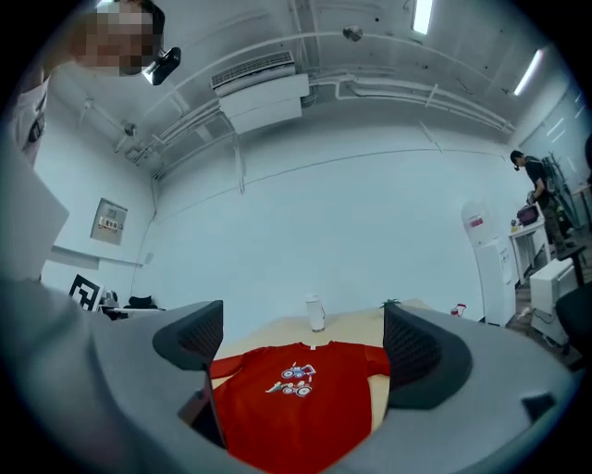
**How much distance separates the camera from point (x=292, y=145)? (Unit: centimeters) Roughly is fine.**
151 centimeters

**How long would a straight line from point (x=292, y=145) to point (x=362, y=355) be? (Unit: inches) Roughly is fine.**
74 inches

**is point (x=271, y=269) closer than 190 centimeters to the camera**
yes

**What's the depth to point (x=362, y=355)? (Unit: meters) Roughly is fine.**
0.33 meters

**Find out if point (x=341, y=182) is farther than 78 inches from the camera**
no

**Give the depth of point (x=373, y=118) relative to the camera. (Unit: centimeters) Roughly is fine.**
146 centimeters

